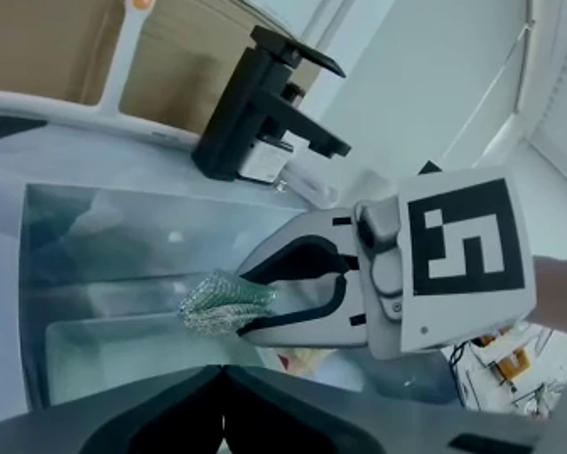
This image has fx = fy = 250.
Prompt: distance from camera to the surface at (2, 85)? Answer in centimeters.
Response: The camera is 14.0 centimeters from the surface at (2, 85).

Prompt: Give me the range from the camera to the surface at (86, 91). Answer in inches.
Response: The depth is 8.2 inches.

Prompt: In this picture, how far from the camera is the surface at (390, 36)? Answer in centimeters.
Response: The camera is 72.0 centimeters from the surface at (390, 36).

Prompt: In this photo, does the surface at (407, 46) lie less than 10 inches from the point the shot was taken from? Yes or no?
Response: no

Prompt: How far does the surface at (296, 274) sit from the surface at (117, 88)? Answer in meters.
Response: Straight line: 0.251 meters.

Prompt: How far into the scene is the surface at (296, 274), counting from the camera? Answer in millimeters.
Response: That's 227 millimeters.

